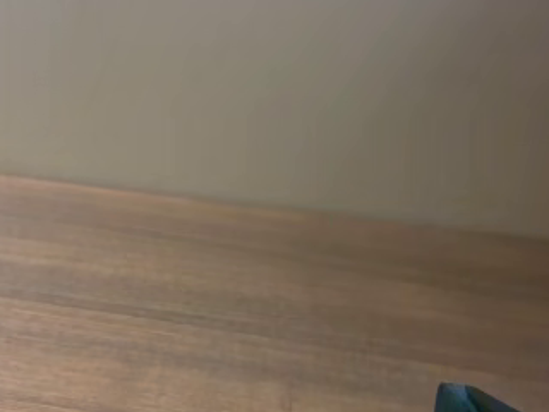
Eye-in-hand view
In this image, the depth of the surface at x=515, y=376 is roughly 44.1 cm.
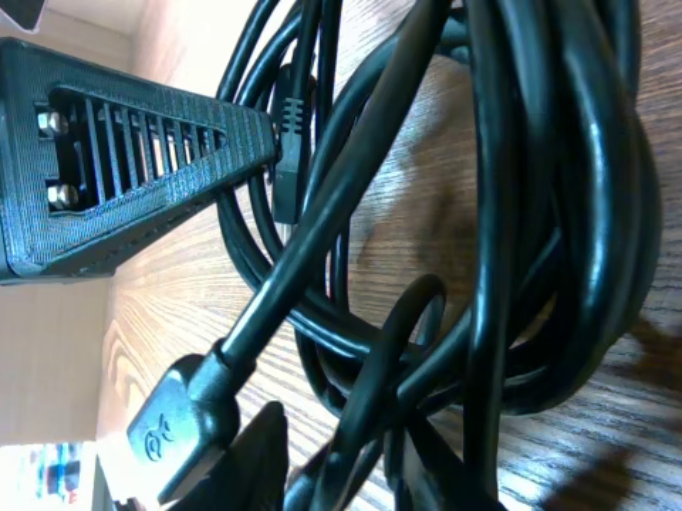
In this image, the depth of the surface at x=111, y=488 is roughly 65.2 cm.
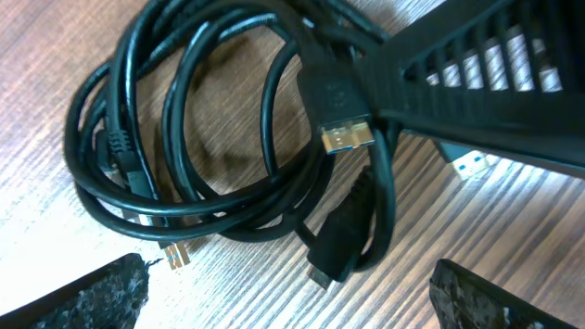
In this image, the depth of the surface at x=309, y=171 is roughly 13.1 cm.
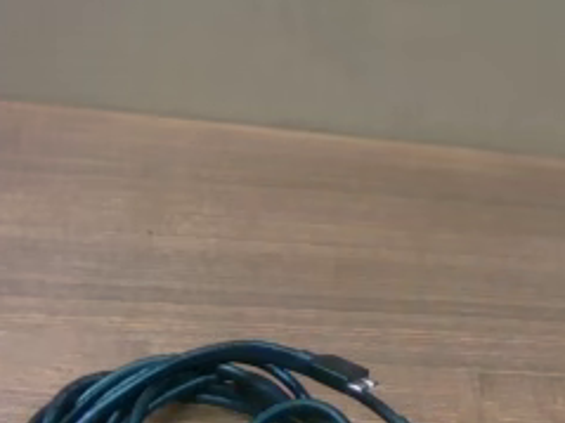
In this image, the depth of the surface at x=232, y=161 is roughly 56.3 cm.
